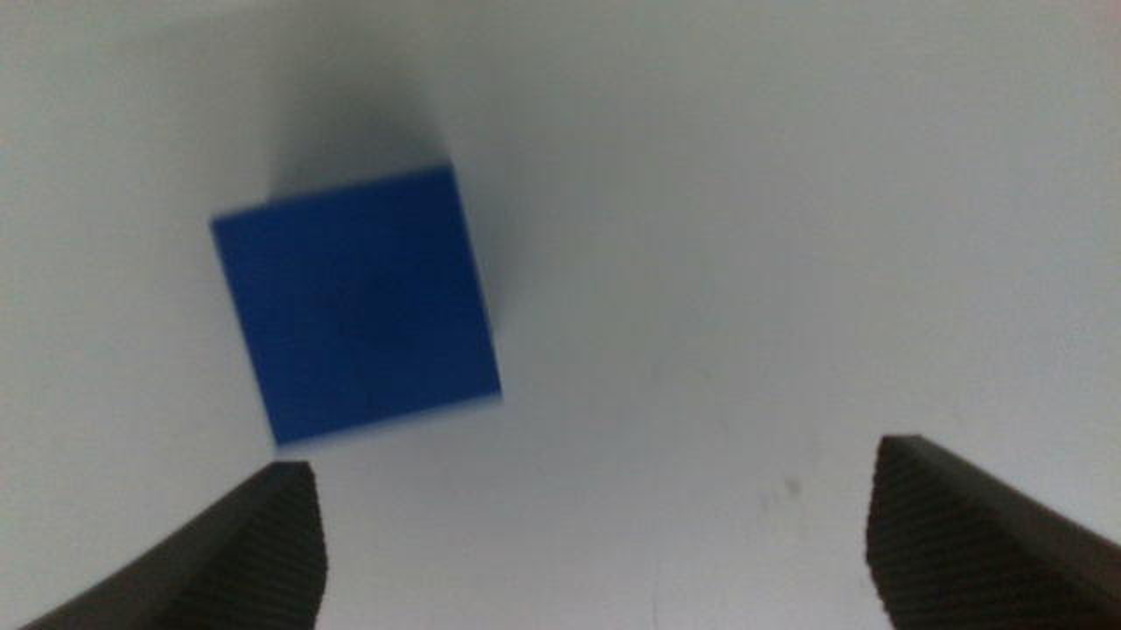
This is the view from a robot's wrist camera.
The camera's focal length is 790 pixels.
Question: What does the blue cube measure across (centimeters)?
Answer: 4.8

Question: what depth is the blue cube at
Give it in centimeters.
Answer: 15.9

